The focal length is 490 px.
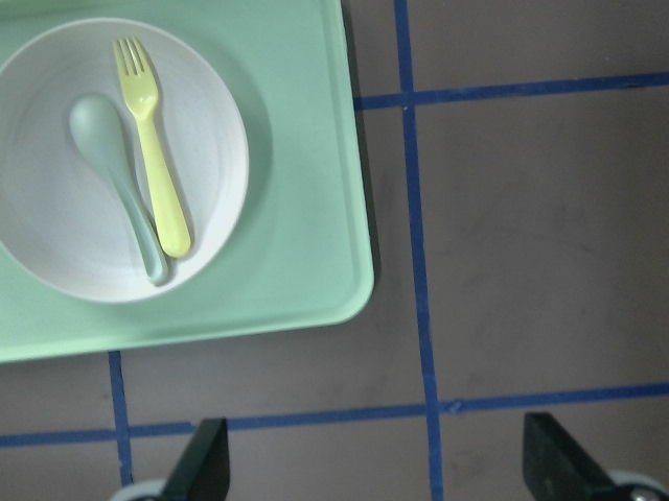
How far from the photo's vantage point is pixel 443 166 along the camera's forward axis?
0.367 m

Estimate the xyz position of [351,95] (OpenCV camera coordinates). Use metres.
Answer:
(0.012, -0.118, 0.365)

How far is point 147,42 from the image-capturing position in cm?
34.4

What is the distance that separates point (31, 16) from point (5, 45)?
0.030 meters

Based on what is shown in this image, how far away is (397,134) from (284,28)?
0.378ft

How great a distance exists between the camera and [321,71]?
1.194 ft

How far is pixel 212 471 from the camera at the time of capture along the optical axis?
0.128 meters

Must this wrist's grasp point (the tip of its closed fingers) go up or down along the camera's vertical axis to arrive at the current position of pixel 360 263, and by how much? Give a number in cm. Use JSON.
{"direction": "up", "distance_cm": 4.9}

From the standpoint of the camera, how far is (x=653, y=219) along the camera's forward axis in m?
0.369

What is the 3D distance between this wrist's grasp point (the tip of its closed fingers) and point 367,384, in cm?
22.2

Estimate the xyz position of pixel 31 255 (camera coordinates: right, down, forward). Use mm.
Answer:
(-219, 2, 349)

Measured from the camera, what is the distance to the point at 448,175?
1.206 feet

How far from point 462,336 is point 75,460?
319 millimetres

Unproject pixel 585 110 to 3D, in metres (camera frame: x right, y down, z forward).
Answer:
(0.188, -0.107, 0.364)

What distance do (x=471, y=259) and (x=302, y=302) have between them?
5.26 inches

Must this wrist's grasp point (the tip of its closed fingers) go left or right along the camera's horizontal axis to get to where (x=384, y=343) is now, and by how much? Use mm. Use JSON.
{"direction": "right", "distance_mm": 25}

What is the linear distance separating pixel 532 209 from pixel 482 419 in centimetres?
16.8

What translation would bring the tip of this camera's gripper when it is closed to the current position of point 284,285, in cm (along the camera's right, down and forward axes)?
(-5.1, -3.2, 21.1)

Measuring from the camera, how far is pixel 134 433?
379 millimetres

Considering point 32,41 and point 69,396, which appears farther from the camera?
point 69,396

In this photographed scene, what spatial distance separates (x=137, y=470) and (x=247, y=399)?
10.4 cm

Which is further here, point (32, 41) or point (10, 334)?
point (10, 334)

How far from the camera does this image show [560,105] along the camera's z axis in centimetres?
36.4

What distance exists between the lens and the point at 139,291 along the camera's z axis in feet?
1.175
